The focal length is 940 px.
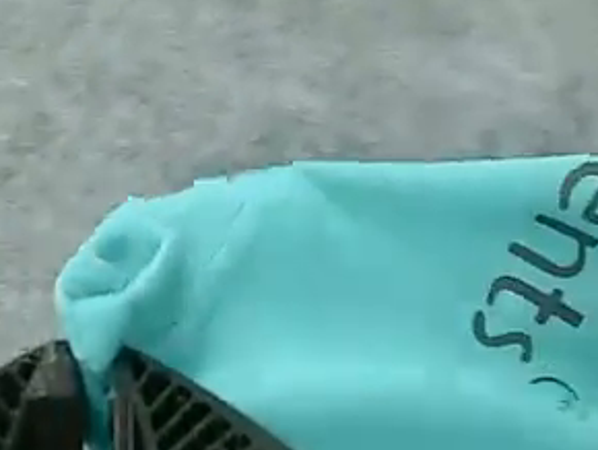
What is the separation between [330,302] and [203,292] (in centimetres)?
2.0

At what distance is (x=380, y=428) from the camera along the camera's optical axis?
0.153 m

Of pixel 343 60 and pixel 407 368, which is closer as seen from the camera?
pixel 407 368

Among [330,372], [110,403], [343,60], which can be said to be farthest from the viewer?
[343,60]

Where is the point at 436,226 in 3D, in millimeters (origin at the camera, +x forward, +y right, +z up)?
(154, 21, 0)

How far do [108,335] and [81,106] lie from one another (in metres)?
0.072

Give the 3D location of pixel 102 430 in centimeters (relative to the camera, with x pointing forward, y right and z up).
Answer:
(13.7, -2.9, -3.0)

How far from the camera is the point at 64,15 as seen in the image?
19.5 centimetres

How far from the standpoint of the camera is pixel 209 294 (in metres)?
0.149

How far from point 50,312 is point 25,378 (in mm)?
73

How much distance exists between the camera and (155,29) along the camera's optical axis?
0.195 m

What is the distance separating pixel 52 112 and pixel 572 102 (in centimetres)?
10.5

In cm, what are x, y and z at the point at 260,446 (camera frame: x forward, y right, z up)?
(10.8, -0.4, -2.5)

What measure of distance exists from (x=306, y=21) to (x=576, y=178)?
0.067 m

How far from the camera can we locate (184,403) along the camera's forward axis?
12.1cm

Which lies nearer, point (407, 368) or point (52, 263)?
point (407, 368)

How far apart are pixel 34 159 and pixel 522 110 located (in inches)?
3.95

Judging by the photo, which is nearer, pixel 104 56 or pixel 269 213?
pixel 269 213

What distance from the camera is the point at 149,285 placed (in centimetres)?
14.4

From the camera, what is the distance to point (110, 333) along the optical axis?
0.459ft

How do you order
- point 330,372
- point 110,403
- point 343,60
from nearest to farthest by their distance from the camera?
point 110,403, point 330,372, point 343,60

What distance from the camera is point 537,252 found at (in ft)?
0.510

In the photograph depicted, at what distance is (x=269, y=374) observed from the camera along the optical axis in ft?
0.491
